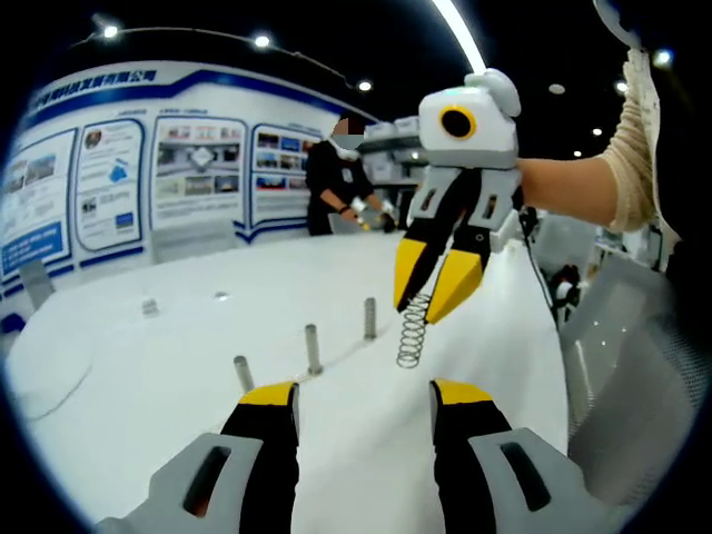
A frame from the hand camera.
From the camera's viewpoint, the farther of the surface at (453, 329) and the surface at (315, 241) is the surface at (315, 241).
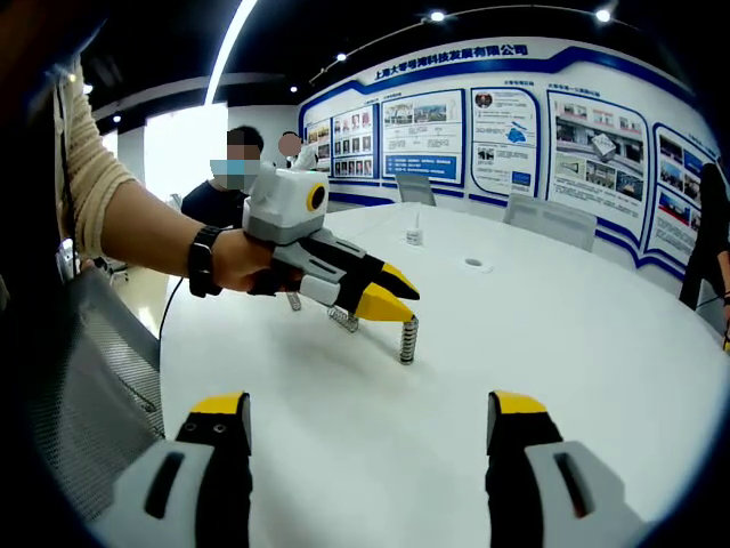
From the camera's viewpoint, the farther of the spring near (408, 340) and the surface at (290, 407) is the spring near (408, 340).
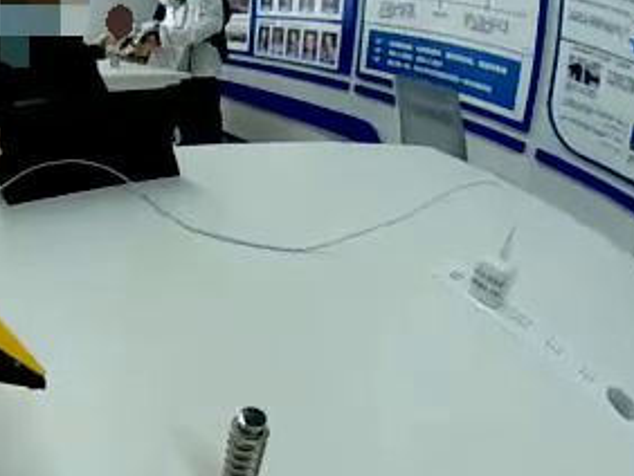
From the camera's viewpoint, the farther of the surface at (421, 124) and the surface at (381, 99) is the surface at (381, 99).
